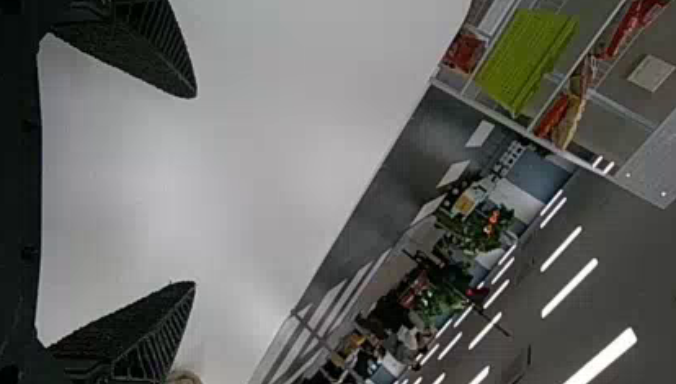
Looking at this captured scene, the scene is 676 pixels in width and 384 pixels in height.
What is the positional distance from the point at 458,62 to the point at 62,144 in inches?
57.70

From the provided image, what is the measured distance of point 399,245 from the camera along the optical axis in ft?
21.96

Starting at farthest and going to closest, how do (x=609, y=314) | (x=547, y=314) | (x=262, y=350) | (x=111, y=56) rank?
(x=547, y=314) > (x=609, y=314) > (x=262, y=350) > (x=111, y=56)

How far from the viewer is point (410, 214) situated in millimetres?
6078

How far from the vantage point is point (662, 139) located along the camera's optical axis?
1.25m

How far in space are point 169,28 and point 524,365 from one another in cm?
610.8

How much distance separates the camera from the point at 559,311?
5.24 meters

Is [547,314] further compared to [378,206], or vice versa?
[547,314]

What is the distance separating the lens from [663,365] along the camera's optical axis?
9.194ft

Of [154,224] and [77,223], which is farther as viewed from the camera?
[154,224]

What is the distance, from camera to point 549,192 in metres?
10.22

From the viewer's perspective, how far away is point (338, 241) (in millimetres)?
3757

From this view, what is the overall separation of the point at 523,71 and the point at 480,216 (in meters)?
8.52

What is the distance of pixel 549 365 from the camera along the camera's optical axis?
4.37m

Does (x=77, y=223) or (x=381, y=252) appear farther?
(x=381, y=252)

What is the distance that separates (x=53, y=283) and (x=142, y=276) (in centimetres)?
6.9

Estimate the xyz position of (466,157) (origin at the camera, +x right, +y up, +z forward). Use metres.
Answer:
(2.510, 0.672, 6.899)

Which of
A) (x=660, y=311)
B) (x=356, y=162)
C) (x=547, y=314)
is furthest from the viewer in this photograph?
(x=547, y=314)

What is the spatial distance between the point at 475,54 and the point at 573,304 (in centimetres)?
500.5

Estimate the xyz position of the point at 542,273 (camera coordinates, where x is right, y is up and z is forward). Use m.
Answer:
(4.194, -1.671, 7.185)

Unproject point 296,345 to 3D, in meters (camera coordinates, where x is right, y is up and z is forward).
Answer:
(-0.615, -2.278, 5.244)

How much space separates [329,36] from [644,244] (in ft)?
18.88

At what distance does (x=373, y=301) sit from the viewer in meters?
8.57
